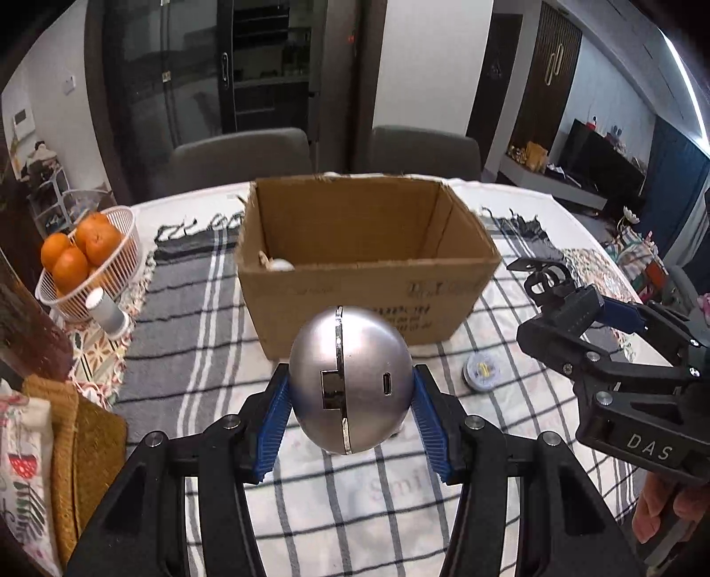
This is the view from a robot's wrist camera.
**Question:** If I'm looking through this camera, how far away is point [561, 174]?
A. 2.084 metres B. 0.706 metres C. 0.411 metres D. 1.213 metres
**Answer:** A.

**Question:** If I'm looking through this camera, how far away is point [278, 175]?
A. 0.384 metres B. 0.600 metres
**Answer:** B.

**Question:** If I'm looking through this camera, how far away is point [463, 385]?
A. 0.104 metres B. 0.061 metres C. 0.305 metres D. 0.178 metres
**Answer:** C.

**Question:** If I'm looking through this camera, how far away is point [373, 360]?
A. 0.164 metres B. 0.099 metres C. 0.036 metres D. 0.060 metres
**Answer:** B.

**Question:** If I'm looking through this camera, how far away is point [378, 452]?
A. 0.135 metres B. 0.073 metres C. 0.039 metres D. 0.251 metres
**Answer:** D.

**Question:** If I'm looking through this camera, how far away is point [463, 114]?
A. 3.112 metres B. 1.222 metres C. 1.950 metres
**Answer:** B.

